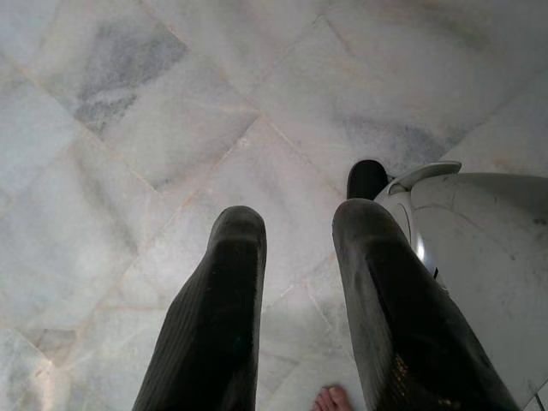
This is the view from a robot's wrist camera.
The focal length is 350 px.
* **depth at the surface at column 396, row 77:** 598 millimeters
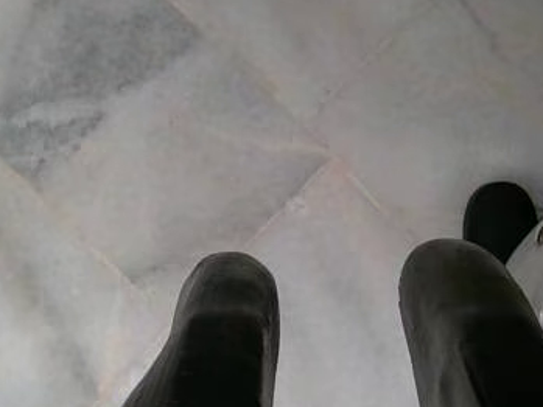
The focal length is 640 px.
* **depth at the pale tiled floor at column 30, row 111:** 696 millimeters
